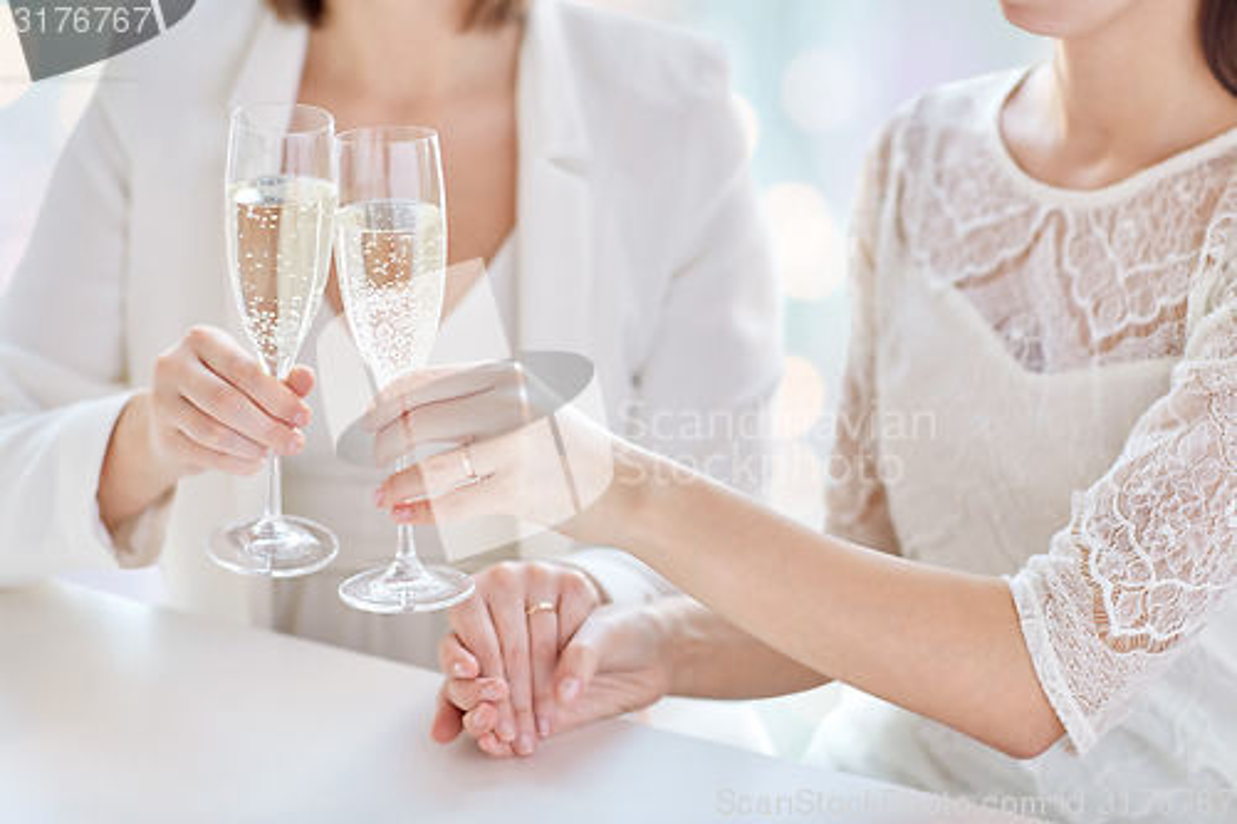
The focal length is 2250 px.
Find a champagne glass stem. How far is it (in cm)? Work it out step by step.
Position in the image: (273, 476)
Edges: (270, 538), (278, 360)
Size in the image = √((278 - 270)² + (538 - 360)²) = 178 px
True size ≈ 8.6 cm
Distance = focal length × true size / size in the image = 2250 × 8.6 / 178 = 108.7 cm
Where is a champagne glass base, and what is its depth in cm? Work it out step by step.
Position in the image: (273, 550)
Edges: (206, 548), (337, 548)
Size in the image = 337 - 206 = 131 px
True size ≈ 6.2 cm
Distance = focal length × true size / size in the image = 2250 × 6.2 / 131 = 106.5 cm
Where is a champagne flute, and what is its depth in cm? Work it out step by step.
Position in the image: (397, 310)
Edges: (387, 127), (402, 612)
Size in the image = √((402 - 387)² + (612 - 127)²) = 485 px
True size ≈ 21.0 cm
Distance = focal length × true size / size in the image = 2250 × 21.0 / 485 = 97.4 cm
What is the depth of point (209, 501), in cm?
143.1
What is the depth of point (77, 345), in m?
1.406
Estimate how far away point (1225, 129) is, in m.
1.168
